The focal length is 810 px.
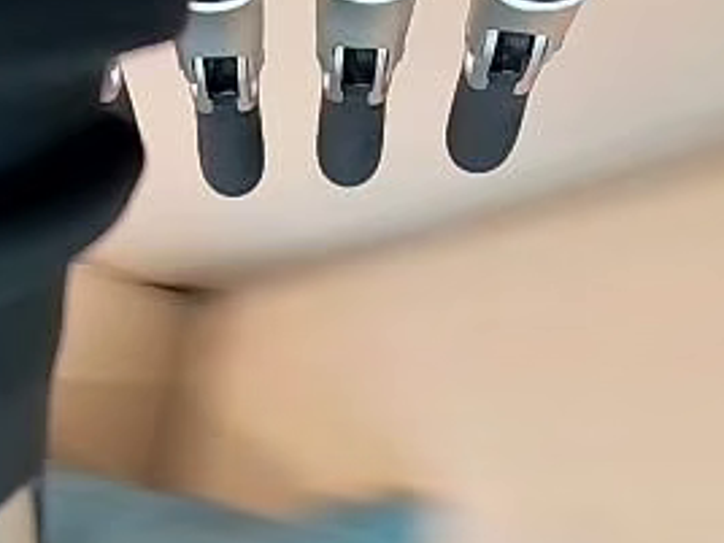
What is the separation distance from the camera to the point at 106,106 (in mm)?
63

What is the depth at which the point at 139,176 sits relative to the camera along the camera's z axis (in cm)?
6.5

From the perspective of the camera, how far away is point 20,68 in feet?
0.166

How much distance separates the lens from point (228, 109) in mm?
161

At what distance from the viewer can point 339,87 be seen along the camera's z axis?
0.558 feet
